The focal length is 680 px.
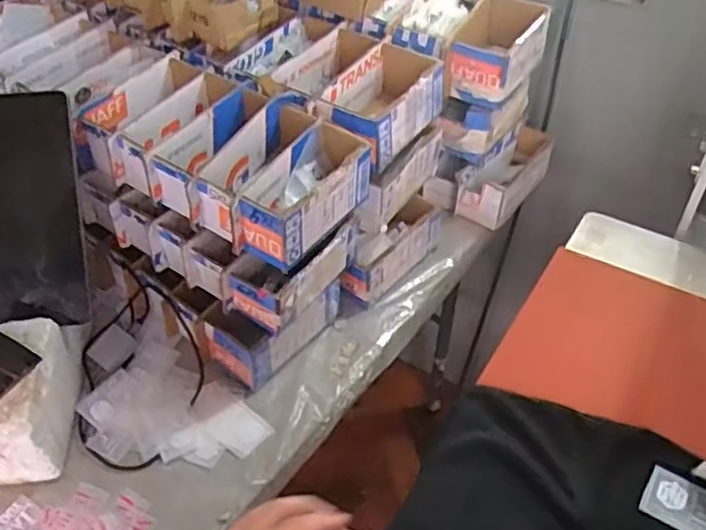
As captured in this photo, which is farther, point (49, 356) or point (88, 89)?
point (88, 89)

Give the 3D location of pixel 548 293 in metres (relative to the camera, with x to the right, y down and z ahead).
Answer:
(0.207, 0.030, 0.730)

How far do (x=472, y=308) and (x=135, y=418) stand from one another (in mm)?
686

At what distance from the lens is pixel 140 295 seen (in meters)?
0.839

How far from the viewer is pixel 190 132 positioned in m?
0.770

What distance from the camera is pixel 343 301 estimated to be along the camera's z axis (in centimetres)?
85.2

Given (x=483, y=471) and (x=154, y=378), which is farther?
(x=154, y=378)

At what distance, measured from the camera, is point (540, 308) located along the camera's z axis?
28.16 inches

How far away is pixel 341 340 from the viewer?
0.836 metres

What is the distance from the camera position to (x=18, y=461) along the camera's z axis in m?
0.678

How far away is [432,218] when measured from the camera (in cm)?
89.9

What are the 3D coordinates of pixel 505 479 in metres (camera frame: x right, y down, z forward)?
(0.129, 0.180, 0.579)

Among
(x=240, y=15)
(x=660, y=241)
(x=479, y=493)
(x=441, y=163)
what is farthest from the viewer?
(x=441, y=163)

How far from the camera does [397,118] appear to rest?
2.618 ft

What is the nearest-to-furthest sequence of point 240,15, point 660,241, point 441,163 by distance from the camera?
point 660,241 < point 240,15 < point 441,163

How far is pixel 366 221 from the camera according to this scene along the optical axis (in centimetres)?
81.7

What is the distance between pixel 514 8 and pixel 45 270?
0.711 meters

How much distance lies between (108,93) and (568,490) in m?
0.684

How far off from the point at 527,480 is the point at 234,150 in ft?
1.445

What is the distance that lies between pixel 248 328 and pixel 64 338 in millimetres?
208

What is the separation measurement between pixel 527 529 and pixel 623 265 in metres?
0.333

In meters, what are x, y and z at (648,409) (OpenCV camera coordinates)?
(0.259, 0.127, 0.608)

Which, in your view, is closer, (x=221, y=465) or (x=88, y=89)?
(x=221, y=465)
